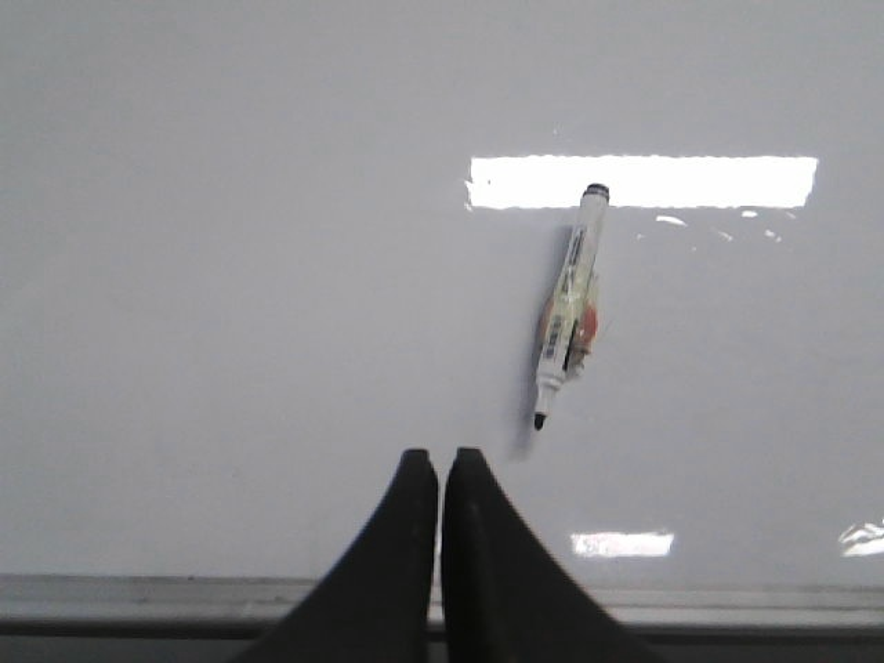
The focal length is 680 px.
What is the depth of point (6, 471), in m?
0.321
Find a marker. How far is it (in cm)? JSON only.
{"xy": [569, 323], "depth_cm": 34.4}
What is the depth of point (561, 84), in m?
0.425
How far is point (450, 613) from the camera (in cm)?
9.6
